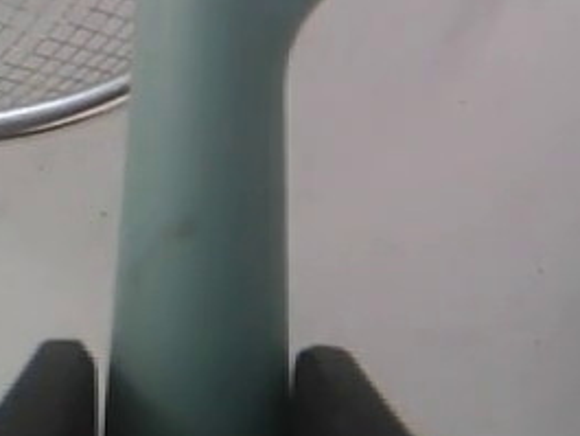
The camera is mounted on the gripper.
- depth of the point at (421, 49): 271 millimeters
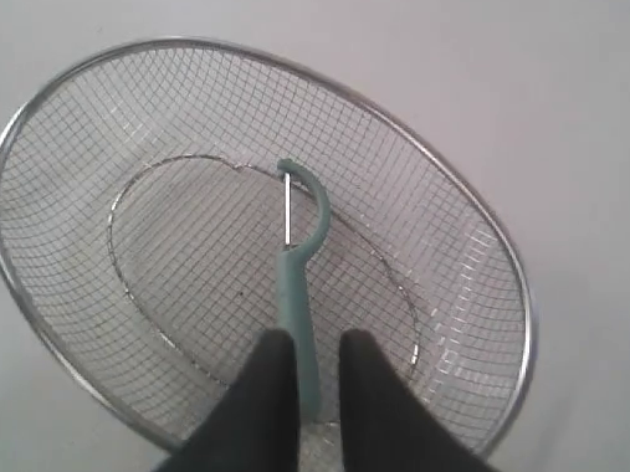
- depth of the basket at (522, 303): 314 millimeters
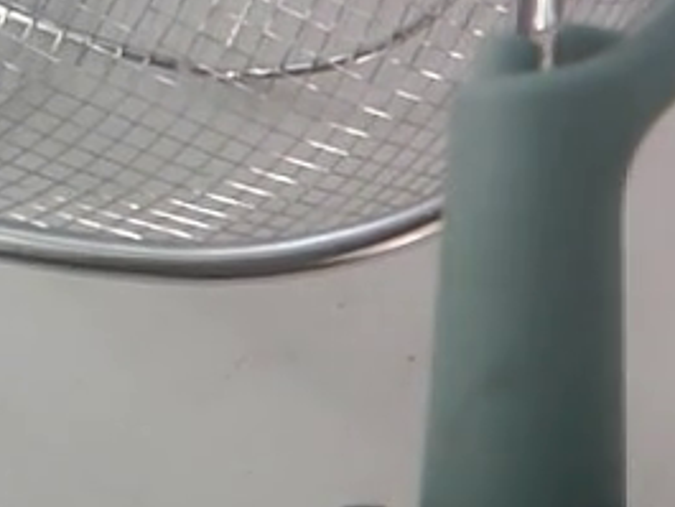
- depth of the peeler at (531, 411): 107 millimeters
